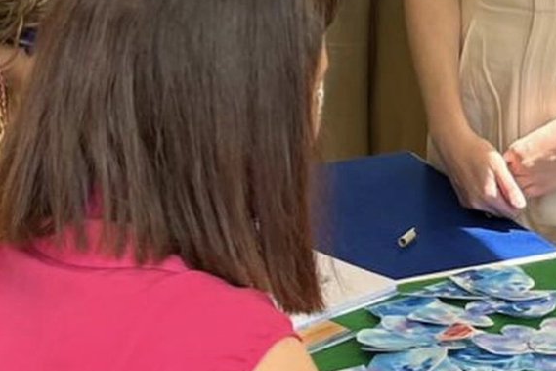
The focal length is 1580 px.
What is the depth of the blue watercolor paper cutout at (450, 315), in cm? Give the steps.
Opposite edges: (407, 315), (493, 320)
True size ≈ 10.0 cm
Apparent size = sqrt((493 - 407)^2 + (320 - 315)^2) = 86 px
Depth = focal length * true size / apparent size = 1580 * 10.0 / 86 = 183.7 cm
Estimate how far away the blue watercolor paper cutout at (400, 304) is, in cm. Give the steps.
Opposite edges: (372, 316), (434, 295)
True size ≈ 7.8 cm
Apparent size = sqrt((434 - 372)^2 + (316 - 295)^2) = 65 px
Depth = focal length * true size / apparent size = 1580 * 7.8 / 65 = 189.6 cm
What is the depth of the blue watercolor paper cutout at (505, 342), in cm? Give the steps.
Opposite edges: (471, 342), (530, 331)
True size ≈ 6.5 cm
Apparent size = sqrt((530 - 471)^2 + (342 - 331)^2) = 60 px
Depth = focal length * true size / apparent size = 1580 * 6.5 / 60 = 171.2 cm
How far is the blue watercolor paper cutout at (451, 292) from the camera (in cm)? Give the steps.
Opposite edges: (420, 290), (490, 295)
True size ≈ 8.4 cm
Apparent size = sqrt((490 - 420)^2 + (295 - 290)^2) = 70 px
Depth = focal length * true size / apparent size = 1580 * 8.4 / 70 = 189.6 cm
